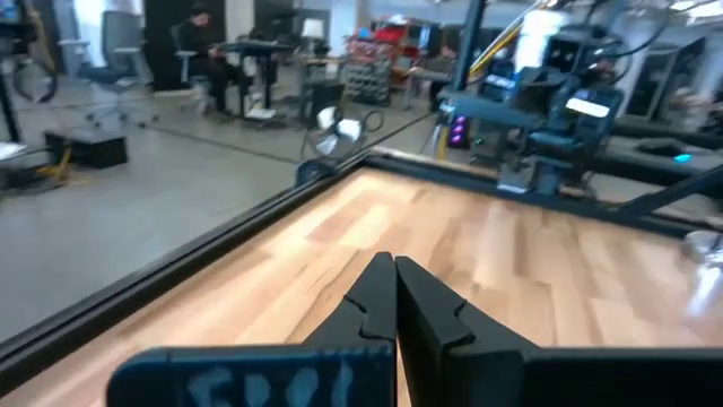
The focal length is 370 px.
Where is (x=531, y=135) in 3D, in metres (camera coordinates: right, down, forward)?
(0.294, -0.126, 0.641)

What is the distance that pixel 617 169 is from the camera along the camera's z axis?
2.924ft

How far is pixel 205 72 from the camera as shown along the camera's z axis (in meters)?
4.129

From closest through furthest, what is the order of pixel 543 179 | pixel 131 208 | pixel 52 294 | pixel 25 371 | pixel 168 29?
pixel 25 371 < pixel 543 179 < pixel 52 294 < pixel 131 208 < pixel 168 29

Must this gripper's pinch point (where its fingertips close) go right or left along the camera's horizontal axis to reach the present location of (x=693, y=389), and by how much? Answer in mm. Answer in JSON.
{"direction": "right", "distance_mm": 24}

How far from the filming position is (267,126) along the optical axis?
13.997 feet

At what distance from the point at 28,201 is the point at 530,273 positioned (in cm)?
271.1

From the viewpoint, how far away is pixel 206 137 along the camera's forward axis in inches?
143.66

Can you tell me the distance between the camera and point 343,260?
17.22 inches

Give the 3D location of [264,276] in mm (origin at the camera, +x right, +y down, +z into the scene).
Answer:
(-106, 74, 389)

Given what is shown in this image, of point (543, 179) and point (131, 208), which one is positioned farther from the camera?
point (131, 208)

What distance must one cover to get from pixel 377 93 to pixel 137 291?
4.771m

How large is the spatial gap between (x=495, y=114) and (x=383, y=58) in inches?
161.16

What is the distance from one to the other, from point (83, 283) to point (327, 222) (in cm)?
156.2

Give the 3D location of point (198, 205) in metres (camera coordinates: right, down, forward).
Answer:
(-1.058, -0.011, 2.318)

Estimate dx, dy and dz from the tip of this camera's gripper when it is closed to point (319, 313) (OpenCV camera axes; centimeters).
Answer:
(-5.3, 8.1, 23.4)

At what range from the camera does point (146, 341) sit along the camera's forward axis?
0.948 feet

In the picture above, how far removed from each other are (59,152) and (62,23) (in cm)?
169.1

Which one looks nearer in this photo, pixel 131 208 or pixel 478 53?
pixel 478 53

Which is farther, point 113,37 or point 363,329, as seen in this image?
point 113,37

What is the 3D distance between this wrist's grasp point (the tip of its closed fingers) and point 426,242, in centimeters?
40.0

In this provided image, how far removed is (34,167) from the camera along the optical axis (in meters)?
2.337

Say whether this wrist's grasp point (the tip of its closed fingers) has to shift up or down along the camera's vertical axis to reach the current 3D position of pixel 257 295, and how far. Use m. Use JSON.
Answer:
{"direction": "down", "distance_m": 0.068}

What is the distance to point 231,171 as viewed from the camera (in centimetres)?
291.2

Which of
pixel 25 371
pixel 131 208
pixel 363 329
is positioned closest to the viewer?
pixel 363 329

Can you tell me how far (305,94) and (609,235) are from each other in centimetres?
419.0

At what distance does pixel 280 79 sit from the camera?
4.794 metres
